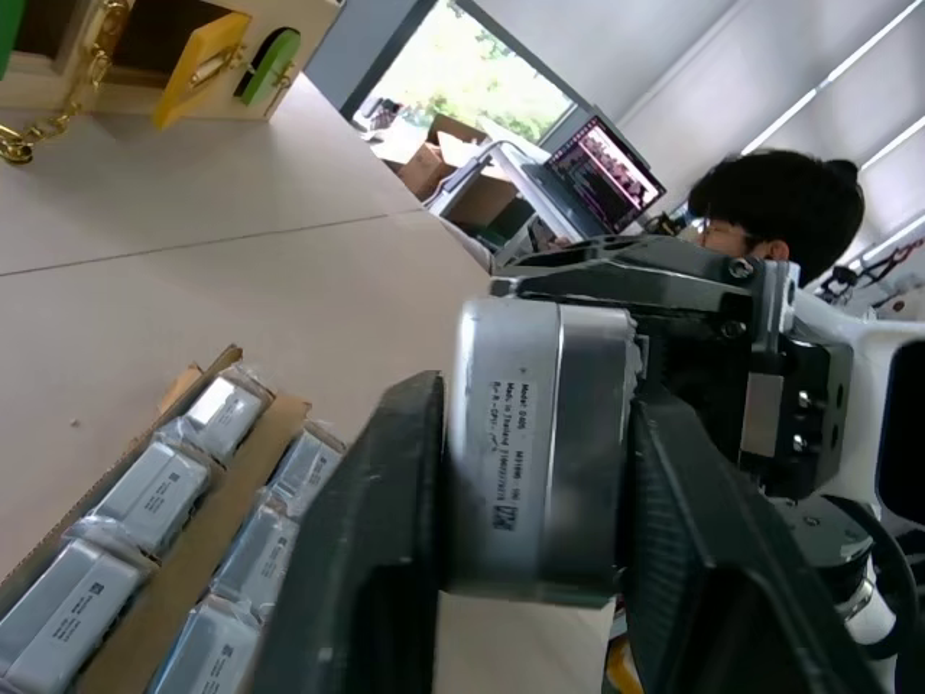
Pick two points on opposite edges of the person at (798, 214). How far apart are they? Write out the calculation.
True size ≈ 23.9 cm
Edges: (704, 176), (854, 237)
Apparent size = √((854 − 704)² + (237 − 176)²) = 162 px
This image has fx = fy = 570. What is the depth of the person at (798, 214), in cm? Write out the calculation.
Distance from the camera = focal length × true size ÷ apparent size = 570 × 23.9 ÷ 162 = 84.1 cm
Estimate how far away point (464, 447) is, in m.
0.076
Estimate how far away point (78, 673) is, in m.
0.155
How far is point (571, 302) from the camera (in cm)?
11.6
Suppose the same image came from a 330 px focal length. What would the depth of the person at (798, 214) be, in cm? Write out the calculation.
Distance from the camera = focal length × true size ÷ apparent size = 330 × 23.9 ÷ 162 = 48.7 cm
